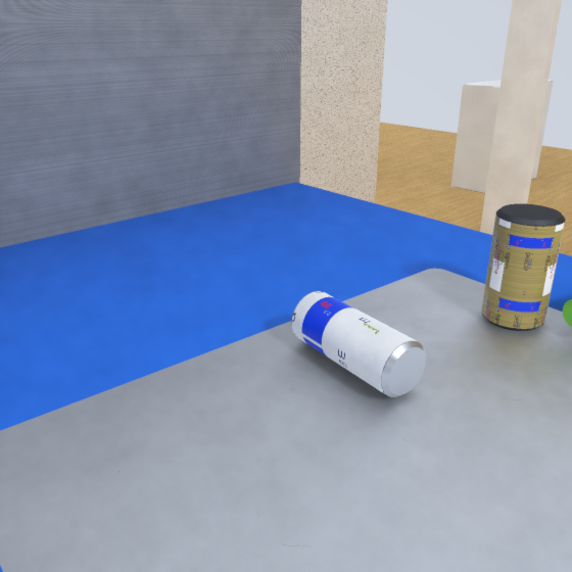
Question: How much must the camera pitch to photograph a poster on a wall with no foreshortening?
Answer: 24 deg

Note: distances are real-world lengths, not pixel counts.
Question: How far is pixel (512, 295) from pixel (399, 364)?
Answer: 188 millimetres

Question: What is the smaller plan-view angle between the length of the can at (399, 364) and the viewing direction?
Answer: 36 deg

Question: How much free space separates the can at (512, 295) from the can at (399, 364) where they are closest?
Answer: 147 millimetres

